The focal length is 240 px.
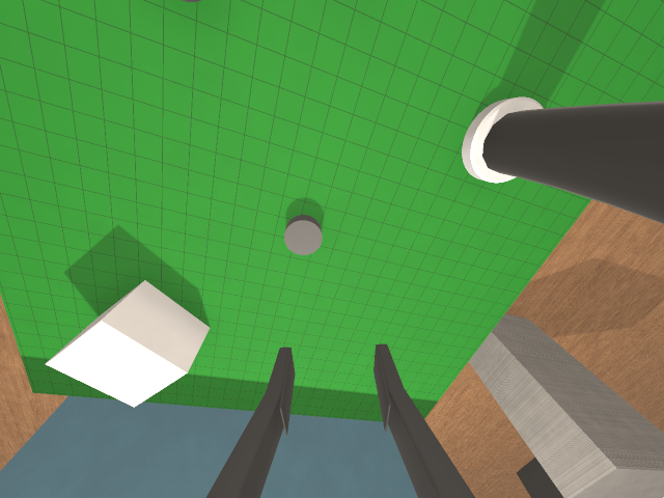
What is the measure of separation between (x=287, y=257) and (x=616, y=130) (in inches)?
12.31

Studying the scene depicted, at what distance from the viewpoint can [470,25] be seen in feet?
0.775

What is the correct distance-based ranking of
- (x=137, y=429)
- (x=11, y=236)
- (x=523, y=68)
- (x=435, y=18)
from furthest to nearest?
(x=137, y=429), (x=11, y=236), (x=523, y=68), (x=435, y=18)

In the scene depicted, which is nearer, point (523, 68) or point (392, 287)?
point (523, 68)

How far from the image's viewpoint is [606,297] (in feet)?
4.432

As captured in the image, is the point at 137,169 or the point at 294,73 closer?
the point at 294,73

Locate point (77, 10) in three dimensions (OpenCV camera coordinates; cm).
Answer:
(-22.2, -20.7, 20.7)

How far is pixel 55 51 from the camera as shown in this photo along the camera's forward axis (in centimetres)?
21.7

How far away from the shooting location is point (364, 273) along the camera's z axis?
354 millimetres

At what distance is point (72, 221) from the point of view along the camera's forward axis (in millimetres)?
284

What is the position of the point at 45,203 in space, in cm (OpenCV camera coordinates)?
(-32.9, -5.2, 27.3)

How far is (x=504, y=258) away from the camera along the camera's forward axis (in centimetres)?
36.5

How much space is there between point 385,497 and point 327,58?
0.776 metres

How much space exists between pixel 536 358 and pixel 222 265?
52.33 inches

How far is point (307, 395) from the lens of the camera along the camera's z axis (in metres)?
0.468

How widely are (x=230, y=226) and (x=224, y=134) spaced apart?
0.107 metres

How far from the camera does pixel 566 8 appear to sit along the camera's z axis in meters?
0.237

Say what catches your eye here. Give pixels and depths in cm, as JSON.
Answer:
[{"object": "box", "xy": [134, 347], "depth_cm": 27.5}, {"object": "cylinder", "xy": [303, 234], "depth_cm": 29.5}]
